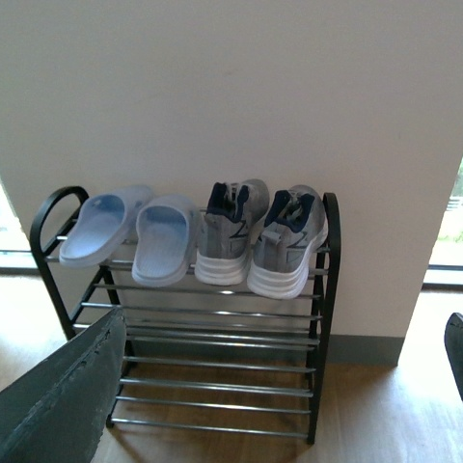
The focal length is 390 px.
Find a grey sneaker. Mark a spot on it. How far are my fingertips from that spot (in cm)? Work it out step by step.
Where the fingertips would meet: pixel (285, 322), depth ≈ 10.0 cm
Grey sneaker: pixel (238, 204), depth ≈ 51.2 cm
Ahead = object depth − fingertip depth = 51.2 − 10.0 = 41.2 cm
Right of the fingertips ≈ -2.9 cm
Down from the fingertips ≈ -6.4 cm
Straight-line distance = √(ahead² + right² + down²) = √(41.2² + (-2.9)² + (-6.4)²) = 41.8 cm
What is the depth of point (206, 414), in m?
0.867
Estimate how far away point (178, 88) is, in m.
0.551
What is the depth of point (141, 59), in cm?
53.3
